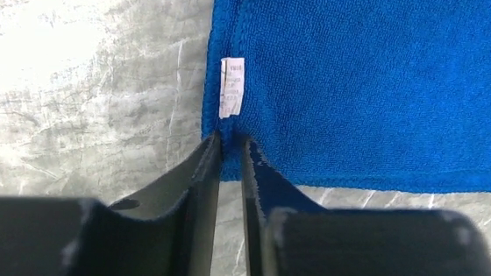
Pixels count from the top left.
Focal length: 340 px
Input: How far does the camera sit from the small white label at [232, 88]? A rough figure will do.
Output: 14cm.
